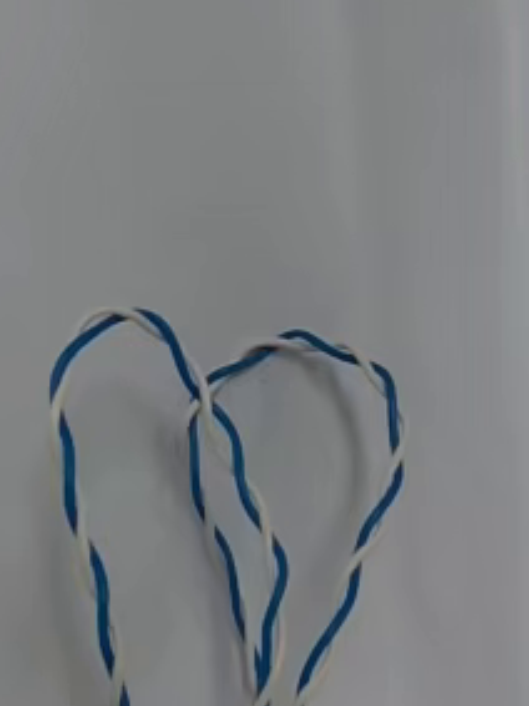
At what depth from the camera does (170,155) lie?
0.133 metres

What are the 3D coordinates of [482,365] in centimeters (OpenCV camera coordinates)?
(2.9, 0.2, 13.7)

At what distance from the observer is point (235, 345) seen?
0.133 meters

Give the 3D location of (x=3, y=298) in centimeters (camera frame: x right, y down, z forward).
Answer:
(-3.4, -0.7, 13.1)

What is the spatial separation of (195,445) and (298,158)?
0.040 meters

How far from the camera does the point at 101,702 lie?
131 mm

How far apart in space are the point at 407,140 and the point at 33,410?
0.199 feet

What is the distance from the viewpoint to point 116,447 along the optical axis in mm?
132

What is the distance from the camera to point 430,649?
135mm

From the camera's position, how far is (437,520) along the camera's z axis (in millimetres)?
136

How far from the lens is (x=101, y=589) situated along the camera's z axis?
0.131 m

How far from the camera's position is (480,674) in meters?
0.136

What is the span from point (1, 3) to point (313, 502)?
7.6 cm

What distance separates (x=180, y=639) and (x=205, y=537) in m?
0.015

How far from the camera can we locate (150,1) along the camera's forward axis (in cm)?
13.3

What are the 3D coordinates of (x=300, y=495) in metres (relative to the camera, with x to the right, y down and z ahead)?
(0.005, 0.020, 0.134)

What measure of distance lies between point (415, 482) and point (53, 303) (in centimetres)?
5.4
